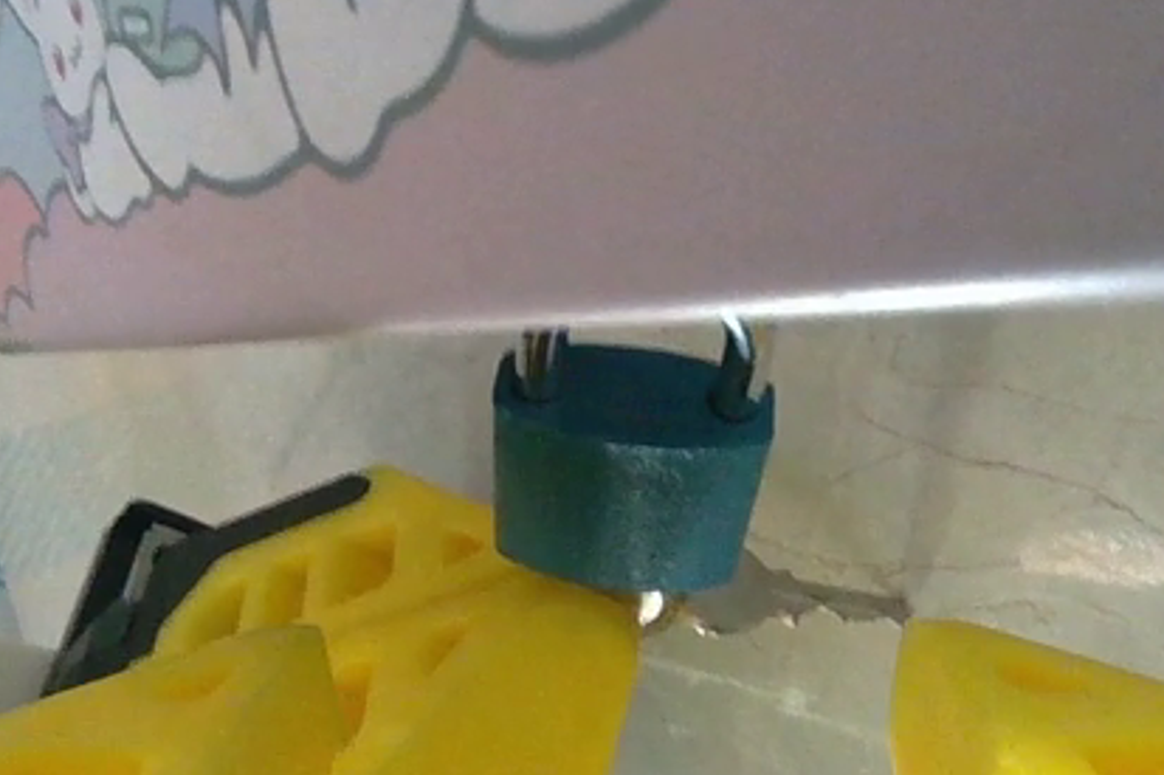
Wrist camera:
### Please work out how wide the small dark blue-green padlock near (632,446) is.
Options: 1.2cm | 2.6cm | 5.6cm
2.6cm

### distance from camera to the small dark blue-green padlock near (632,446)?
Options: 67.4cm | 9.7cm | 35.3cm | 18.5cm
9.7cm

